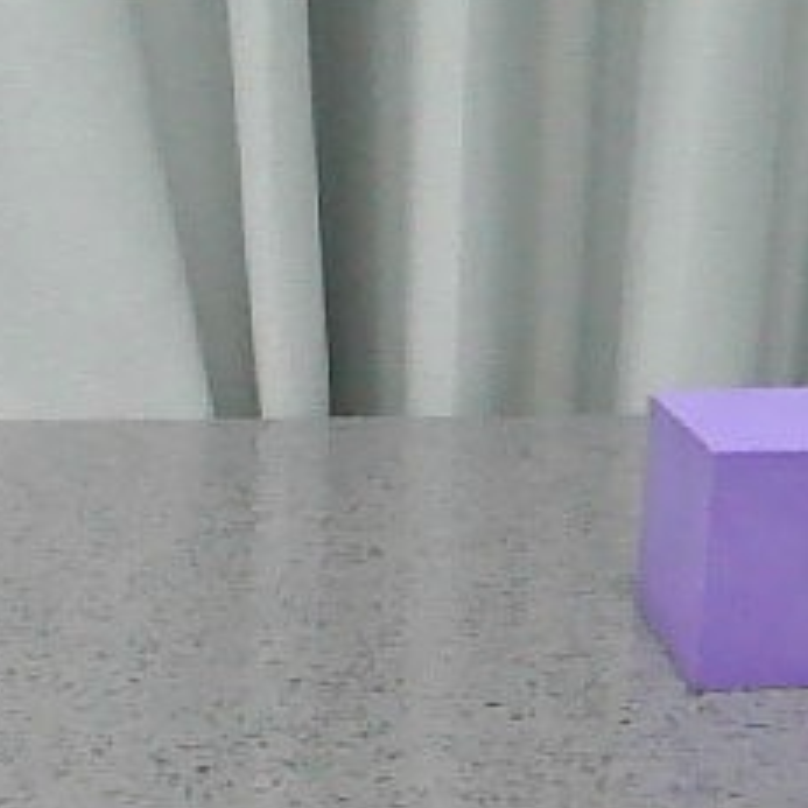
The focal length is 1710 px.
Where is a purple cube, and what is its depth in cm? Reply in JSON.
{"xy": [806, 505], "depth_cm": 39.4}
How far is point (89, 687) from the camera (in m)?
0.41
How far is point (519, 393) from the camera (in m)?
0.69
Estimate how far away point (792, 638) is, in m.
0.41
